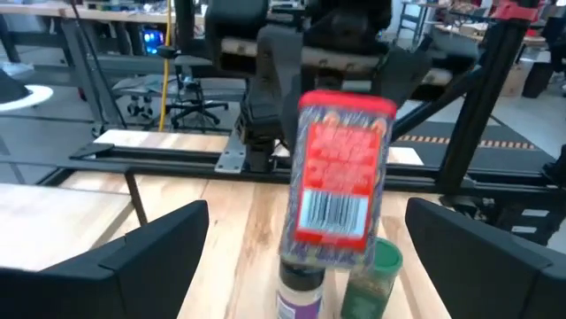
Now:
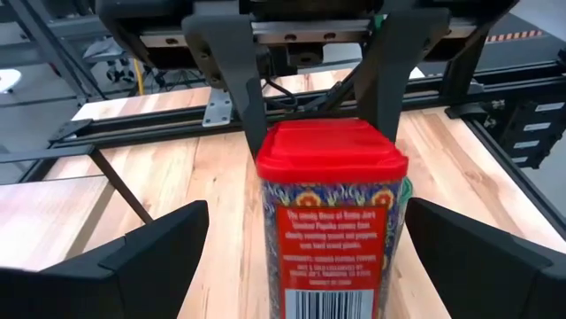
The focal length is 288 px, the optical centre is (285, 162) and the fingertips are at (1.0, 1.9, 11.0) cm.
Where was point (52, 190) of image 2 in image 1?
[73, 200]
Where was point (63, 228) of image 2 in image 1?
[77, 240]
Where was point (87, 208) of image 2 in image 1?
[103, 225]
